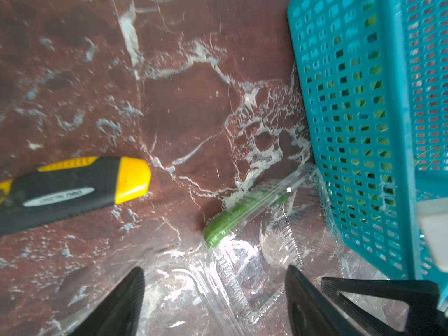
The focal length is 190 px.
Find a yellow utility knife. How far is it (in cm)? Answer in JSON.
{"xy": [69, 188], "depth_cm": 12.3}
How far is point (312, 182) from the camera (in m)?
0.25
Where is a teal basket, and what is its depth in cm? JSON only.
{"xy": [388, 57], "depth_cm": 13.0}
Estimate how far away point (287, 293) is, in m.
0.09
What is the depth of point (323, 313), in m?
0.06
